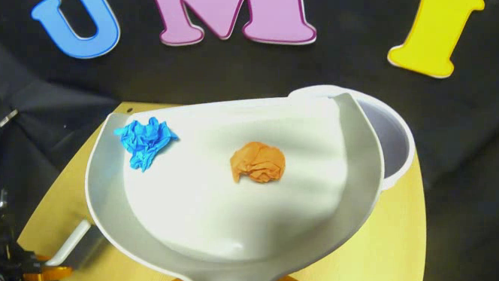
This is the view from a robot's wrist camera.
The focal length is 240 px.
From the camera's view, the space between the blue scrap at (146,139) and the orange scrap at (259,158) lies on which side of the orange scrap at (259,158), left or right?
left
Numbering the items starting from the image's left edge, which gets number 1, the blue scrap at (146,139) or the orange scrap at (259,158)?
the blue scrap
